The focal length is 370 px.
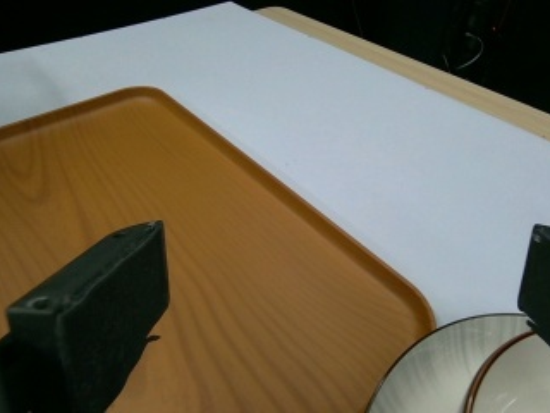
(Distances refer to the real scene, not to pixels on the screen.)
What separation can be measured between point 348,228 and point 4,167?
0.29 metres

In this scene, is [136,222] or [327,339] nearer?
[327,339]

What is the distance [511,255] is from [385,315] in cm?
10.6

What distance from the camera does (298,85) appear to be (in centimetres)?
42.6

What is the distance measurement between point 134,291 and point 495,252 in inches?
9.75

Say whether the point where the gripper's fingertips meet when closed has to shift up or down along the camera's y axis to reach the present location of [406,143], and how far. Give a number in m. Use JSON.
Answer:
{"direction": "up", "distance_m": 0.065}

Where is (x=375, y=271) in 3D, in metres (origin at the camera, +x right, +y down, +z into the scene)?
(0.064, 0.041, 0.231)

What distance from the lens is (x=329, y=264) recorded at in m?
0.24

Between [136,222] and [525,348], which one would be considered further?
[136,222]

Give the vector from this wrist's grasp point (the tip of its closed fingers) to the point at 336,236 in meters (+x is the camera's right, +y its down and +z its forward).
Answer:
(0.024, 0.014, 0.140)

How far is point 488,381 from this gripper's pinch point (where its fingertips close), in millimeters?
78

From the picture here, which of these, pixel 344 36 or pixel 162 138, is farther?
pixel 344 36

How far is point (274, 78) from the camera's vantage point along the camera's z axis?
1.442 ft

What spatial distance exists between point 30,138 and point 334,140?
28.2 cm

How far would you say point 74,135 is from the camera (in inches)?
14.31

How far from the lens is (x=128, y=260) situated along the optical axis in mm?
72

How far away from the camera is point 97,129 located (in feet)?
1.21

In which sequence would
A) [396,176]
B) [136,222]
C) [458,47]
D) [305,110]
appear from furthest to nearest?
[458,47] > [305,110] > [396,176] > [136,222]

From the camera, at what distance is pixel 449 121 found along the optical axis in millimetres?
363

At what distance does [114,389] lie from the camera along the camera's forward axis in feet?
0.23

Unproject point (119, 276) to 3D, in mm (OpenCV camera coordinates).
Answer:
(-28, 13, 70)

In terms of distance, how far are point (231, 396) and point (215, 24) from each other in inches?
21.20

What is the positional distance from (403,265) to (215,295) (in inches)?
4.81

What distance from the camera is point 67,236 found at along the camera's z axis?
0.27m

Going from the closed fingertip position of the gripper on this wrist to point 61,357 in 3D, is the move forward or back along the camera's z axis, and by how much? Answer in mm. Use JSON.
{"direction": "back", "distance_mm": 54}

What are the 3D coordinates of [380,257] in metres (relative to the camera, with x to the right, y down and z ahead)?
(0.072, 0.034, 0.249)

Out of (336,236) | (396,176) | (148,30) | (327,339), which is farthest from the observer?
(148,30)
